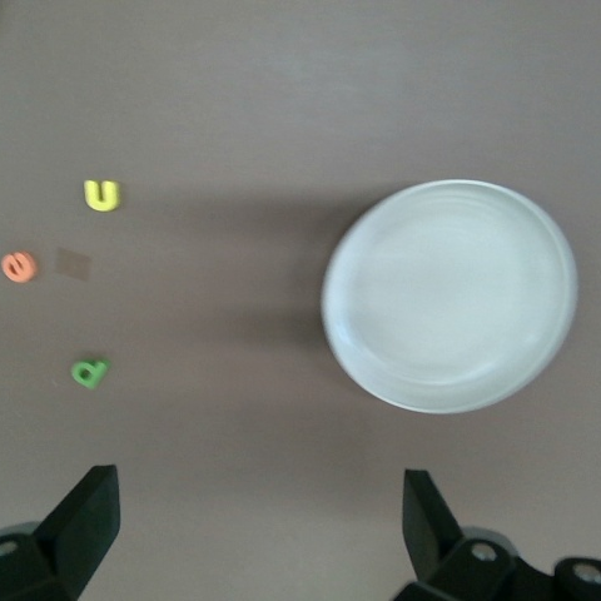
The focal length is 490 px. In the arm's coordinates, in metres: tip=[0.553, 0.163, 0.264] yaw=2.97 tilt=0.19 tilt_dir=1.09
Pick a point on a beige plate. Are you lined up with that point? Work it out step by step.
Beige plate: at (451, 297)
Spot straight below the gripper: (299, 280)
Offset right in the picture ≈ 0.128 m
Offset up in the picture ≈ -0.014 m
Picture right, in the arm's axes = (cos(yaw), sin(yaw)) = (cos(2.97), sin(2.97)) = (-0.985, 0.171)
Picture up, in the arm's axes = (-sin(yaw), cos(yaw)) = (-0.171, -0.985)
Move = offset right × picture right + offset up × picture up = 0.128 × (-0.985, 0.171) + (-0.014) × (-0.171, -0.985) = (-0.124, 0.036) m
Target = tip + move = (0.553, 0.163) + (-0.124, 0.036) = (0.429, 0.199) m
Distance to move = √((-0.124)² + 0.036²) = 0.129 m
Lined up (within 0.02 m)? 0.129 ≥ 0.02, so no
